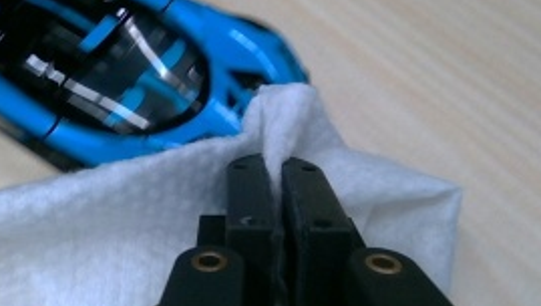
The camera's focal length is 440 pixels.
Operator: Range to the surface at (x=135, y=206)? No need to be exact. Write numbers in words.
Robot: nine centimetres
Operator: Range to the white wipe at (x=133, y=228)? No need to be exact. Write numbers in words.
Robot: nine centimetres
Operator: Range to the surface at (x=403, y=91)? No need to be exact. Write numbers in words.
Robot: fifteen centimetres
